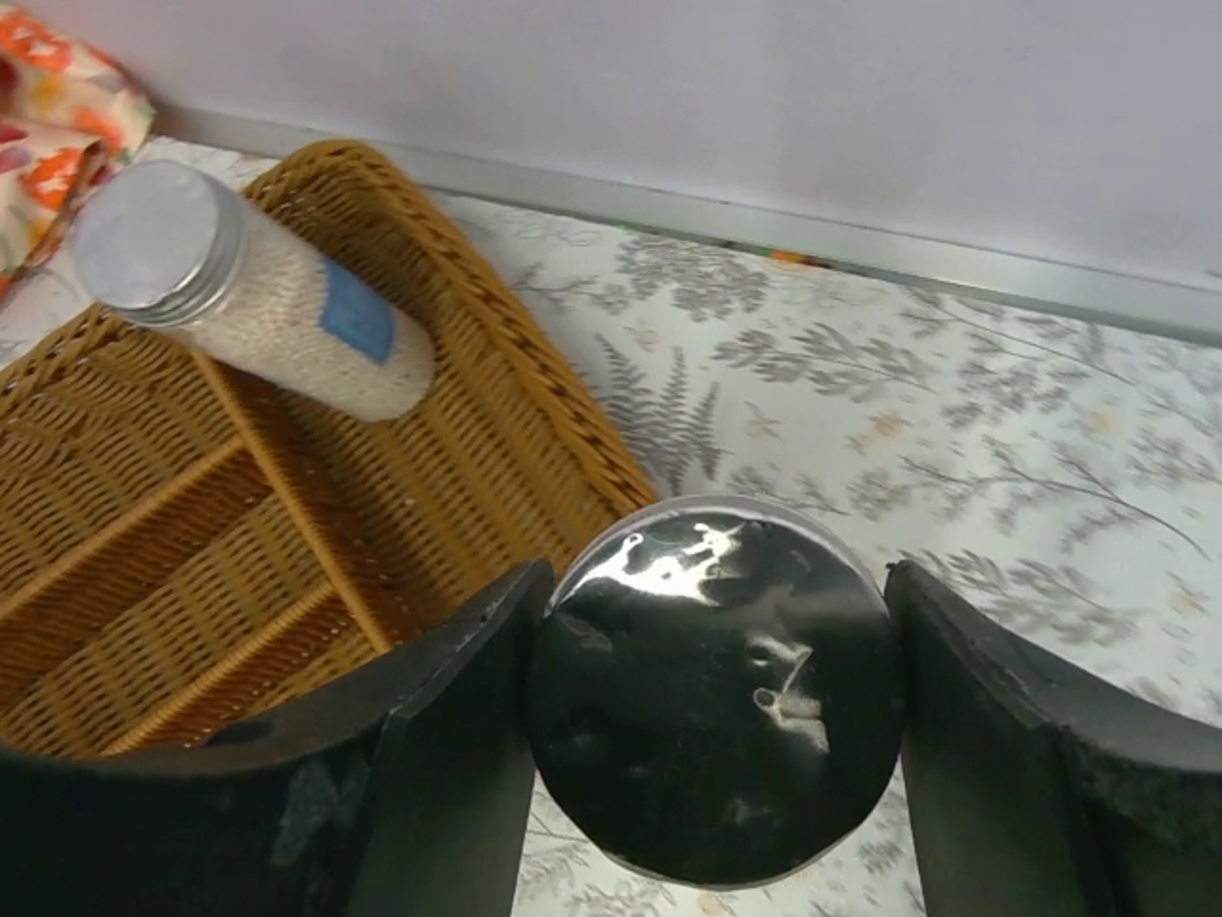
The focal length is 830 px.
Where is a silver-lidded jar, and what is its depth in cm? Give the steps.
Location: (713, 686)
Edges: (532, 653), (901, 727)
Size in the image = √((901 − 532)² + (727 − 653)²) = 376 px
True size ≈ 5.2 cm
Distance = focal length × true size ÷ size in the image = 830 × 5.2 ÷ 376 = 11.5 cm
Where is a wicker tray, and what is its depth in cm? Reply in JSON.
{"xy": [189, 539], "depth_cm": 40.4}
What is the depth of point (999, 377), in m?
0.40
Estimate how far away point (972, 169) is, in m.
0.36
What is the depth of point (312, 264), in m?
0.33
